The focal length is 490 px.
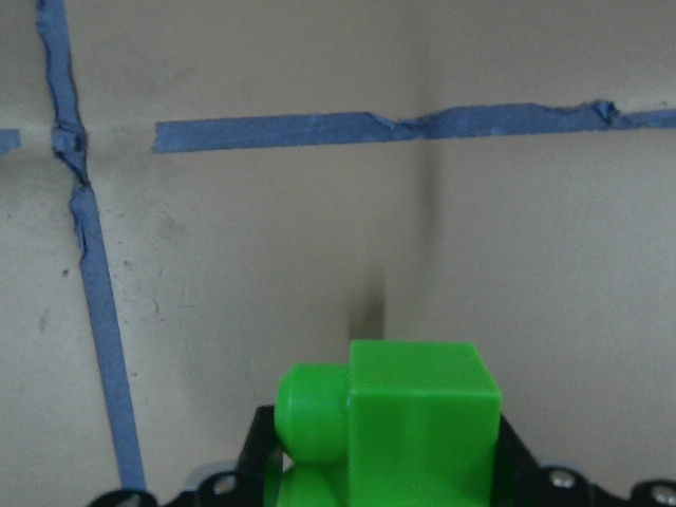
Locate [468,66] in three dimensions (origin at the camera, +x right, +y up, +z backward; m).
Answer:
(0.041, 0.061, -0.158)

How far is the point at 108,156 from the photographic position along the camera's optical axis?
16.8 centimetres

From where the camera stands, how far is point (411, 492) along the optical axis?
4.73 inches

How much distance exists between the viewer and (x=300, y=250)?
0.577 ft

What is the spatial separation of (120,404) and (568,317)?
0.574ft

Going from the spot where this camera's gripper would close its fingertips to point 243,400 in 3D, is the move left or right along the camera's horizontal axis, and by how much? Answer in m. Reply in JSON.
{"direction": "left", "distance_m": 0.050}

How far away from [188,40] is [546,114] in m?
0.12

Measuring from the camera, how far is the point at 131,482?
0.671 ft

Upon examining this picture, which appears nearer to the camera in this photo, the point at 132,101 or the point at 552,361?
the point at 132,101

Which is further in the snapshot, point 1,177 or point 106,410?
point 106,410

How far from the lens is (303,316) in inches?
7.19

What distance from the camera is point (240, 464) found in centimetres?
12.1

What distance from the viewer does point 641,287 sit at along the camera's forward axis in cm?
17.8

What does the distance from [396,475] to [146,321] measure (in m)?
0.11

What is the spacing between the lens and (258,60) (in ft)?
0.52

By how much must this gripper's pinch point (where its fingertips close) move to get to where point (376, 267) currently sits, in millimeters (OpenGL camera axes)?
(1, 53, -17)

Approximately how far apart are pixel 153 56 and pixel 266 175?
0.05m

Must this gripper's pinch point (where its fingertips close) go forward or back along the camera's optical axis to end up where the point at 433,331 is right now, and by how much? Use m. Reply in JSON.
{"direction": "forward", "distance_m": 0.023}

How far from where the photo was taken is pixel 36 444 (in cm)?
20.0

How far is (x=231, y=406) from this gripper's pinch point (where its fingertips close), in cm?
6.4

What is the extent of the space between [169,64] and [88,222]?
0.205 ft

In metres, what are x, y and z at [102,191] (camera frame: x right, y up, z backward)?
(-0.083, 0.022, -0.172)

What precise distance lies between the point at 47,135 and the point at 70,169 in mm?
13

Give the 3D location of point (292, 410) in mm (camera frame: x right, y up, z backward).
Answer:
(-12, -40, -125)

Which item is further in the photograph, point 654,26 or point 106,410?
point 106,410
